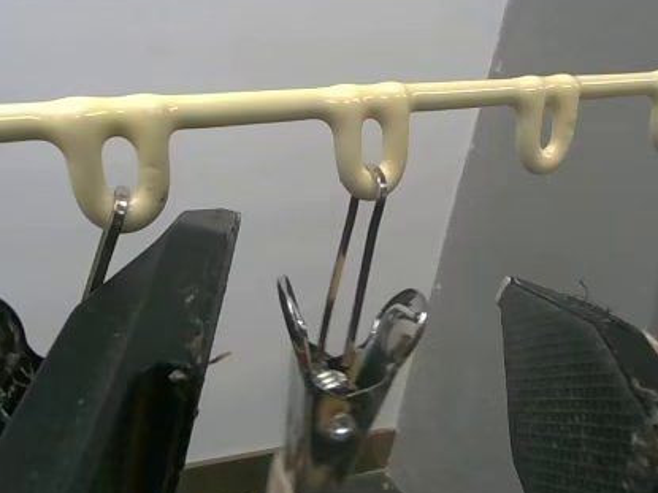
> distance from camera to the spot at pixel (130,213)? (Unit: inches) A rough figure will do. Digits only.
5
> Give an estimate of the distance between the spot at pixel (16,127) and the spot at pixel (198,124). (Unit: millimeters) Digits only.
32
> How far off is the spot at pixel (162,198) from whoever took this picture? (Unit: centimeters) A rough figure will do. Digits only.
12
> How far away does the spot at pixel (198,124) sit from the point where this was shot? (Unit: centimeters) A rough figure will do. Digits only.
12
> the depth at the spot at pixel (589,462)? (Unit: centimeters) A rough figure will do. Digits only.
7
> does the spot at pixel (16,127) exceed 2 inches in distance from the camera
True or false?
true
